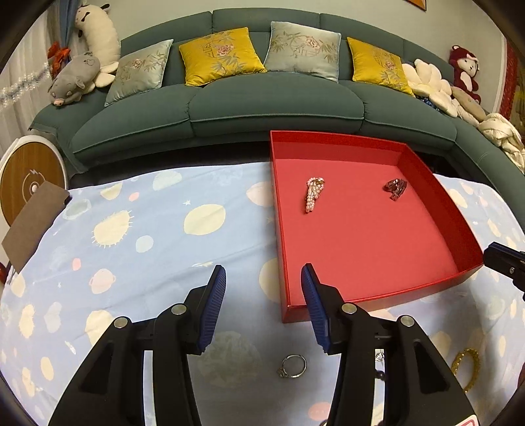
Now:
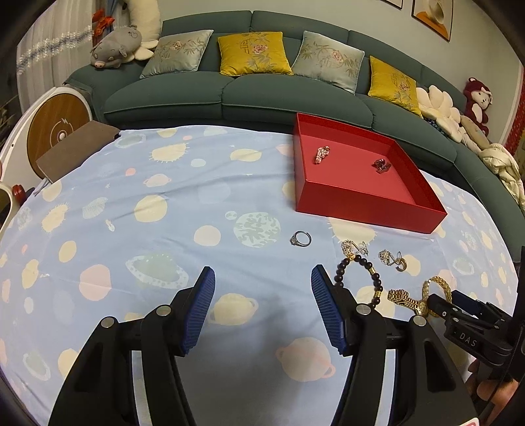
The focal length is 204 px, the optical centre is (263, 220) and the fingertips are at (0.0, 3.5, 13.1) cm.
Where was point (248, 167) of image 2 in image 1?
[208, 245]
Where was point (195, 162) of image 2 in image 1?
[140, 243]
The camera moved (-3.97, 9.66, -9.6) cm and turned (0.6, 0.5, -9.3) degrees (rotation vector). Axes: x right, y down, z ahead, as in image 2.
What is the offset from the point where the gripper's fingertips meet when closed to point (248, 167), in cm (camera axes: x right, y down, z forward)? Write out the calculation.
Match in image 1: (208, 245)
Lens distortion: small
Corrected for the turn = (208, 245) rotated by (-0.6, -0.5, 9.3) degrees = (203, 238)
Shift in y = 238 - 167 = 71 px
Pixels from centre = 238 - 220 = 18 px
Depth = (focal length · move down - pixels from centre · move ahead) / shift = (204 · 9.66 - 18 · (-9.6)) / 71 = (1970.64 - (-172.8)) / 71 = 2143.44 / 71 = 30.2 cm
Right of the camera ≈ -2.2 cm
Down from the camera ≈ -8.0 cm
From the fingertips = (right, down, depth) - fingertips = (-2.2, -8.0, 30.2) - (0.0, 3.5, 13.1) = (-2.2, -11.5, 17.1) cm
Between the fingers? no
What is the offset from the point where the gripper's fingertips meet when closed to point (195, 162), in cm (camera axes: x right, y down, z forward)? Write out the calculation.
Match in image 1: (140, 243)
Lens distortion: too large to triangulate
Depth ≈ 30.0 cm
Right of the camera ≈ -10.8 cm
Down from the camera ≈ -9.2 cm
From the fingertips = (right, down, depth) - fingertips = (-10.8, -9.2, 30.0) - (0.0, 3.5, 13.1) = (-10.8, -12.7, 16.9) cm
Between the fingers? no
